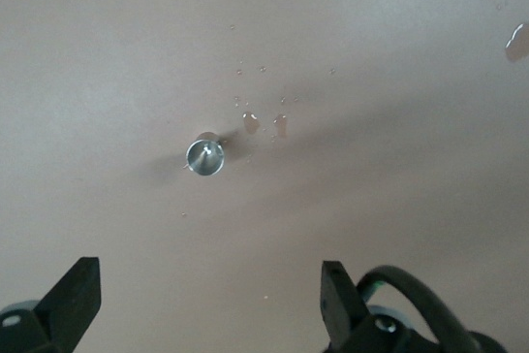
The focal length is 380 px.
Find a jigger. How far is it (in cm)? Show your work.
Pixel: (204, 156)
Edges: (186, 158), (224, 158)
Apparent size = 224 - 186 = 38 px
Real size ≈ 5.0 cm
Distance from the camera = focal length · real size / apparent size = 380 · 5.0 / 38 = 50.0 cm
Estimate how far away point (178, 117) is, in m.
0.595
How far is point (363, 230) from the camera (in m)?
0.632
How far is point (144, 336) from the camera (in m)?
0.635
